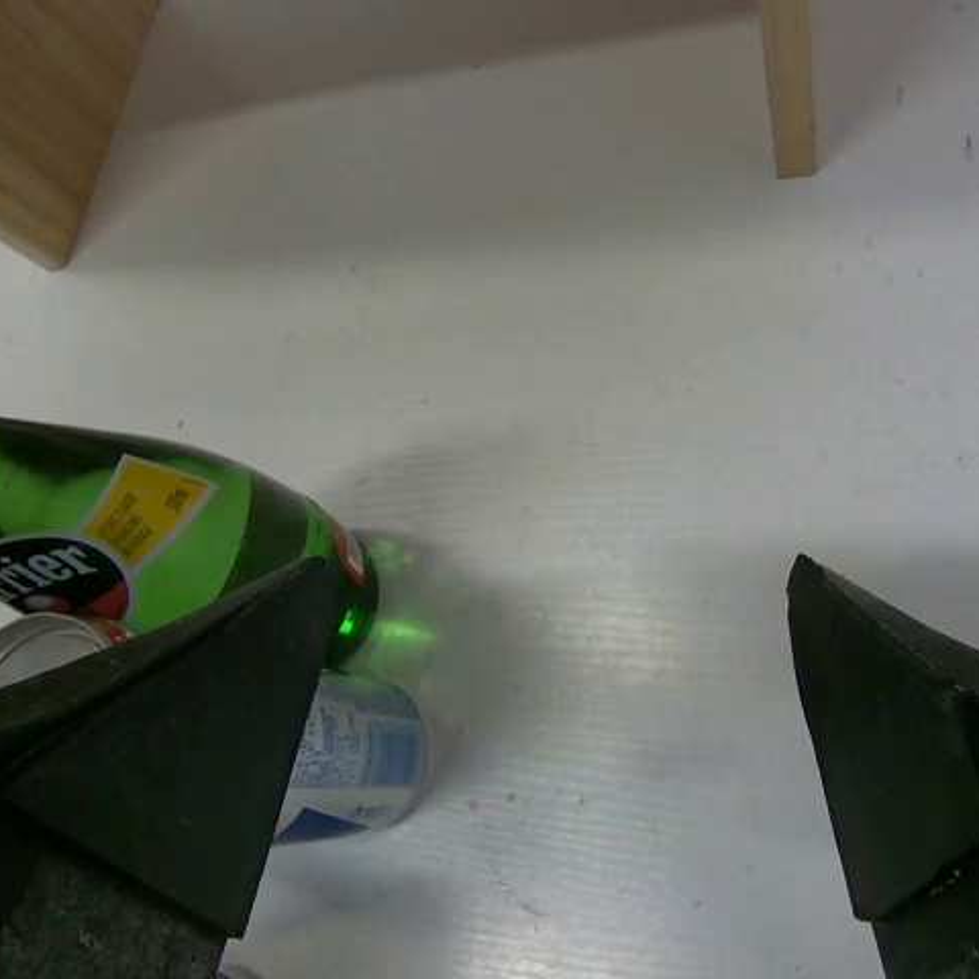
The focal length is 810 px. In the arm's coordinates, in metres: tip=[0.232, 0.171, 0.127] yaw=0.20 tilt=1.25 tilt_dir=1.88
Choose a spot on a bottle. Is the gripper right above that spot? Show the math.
Bottle: pixel (125, 529)
Where the gripper would land: (692, 671)
Error right in the image ≈ -0.118 m
Error up in the image ≈ 0.024 m
Image right, in the arm's axes = (cos(yaw), sin(yaw)) = (cos(0.20), sin(0.20)) = (0.980, 0.199)
Image up, in the arm's axes = (-sin(yaw), cos(yaw)) = (-0.199, 0.980)
Move = error right × image right + error up × image up = -0.118 × (0.980, 0.199) + 0.024 × (-0.199, 0.980) = (-0.120, 0.000) m
New position = tip + move = (0.232, 0.171) + (-0.120, 0.000) = (0.112, 0.171) m
Distance to move = √((-0.120)² + 0.000²) = 0.120 m
Lined up (within 0.02 m)? 0.120 ≥ 0.02, so no
